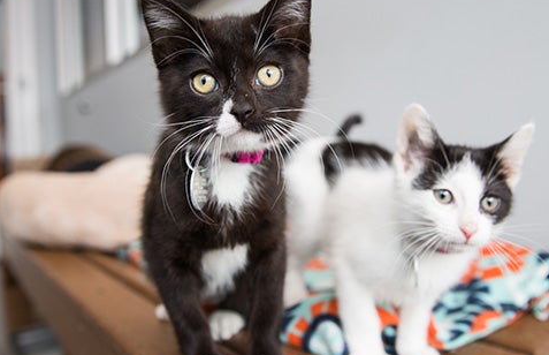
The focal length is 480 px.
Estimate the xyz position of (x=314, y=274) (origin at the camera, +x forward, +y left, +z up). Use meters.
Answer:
(0.88, -0.07, -0.17)

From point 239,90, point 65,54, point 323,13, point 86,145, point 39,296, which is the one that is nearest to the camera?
point 239,90

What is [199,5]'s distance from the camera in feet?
5.61

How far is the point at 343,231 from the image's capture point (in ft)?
2.11

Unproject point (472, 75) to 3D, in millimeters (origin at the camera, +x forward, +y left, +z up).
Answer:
(728, -299, 155)

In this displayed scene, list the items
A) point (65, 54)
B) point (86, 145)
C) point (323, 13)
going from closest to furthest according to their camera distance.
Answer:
point (323, 13)
point (86, 145)
point (65, 54)

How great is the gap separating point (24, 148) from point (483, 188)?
388 centimetres

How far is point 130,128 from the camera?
2.04 meters

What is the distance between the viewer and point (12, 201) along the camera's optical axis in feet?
5.16

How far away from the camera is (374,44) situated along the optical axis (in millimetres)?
804

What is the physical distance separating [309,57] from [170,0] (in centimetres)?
14

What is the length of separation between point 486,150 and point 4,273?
7.29ft

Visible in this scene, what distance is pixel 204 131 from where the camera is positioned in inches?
17.2

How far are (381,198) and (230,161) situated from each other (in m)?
0.21

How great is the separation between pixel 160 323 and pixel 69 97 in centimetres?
307

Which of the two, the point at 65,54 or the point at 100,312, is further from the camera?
the point at 65,54

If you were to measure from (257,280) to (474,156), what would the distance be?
278 mm

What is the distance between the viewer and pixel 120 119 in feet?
7.08

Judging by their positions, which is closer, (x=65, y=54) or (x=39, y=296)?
(x=39, y=296)

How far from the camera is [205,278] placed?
0.58 metres

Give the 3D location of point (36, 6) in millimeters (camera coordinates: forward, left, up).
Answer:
(3703, 1875, 1346)

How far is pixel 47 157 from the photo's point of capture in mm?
3042

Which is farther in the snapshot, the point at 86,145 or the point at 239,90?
the point at 86,145
